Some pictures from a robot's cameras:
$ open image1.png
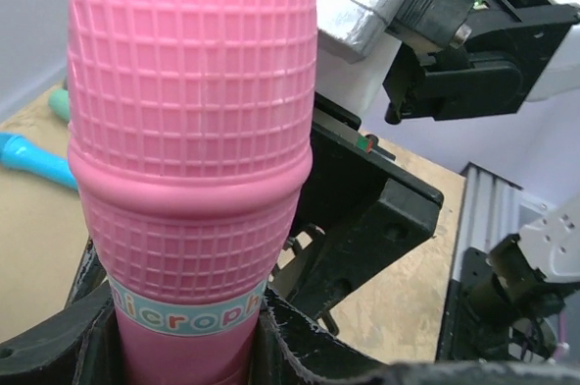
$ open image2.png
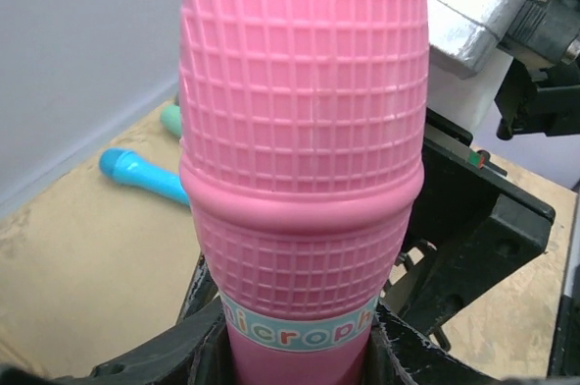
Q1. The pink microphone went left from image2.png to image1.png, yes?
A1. yes

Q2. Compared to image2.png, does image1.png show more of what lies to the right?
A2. yes

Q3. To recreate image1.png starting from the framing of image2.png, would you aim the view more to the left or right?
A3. right

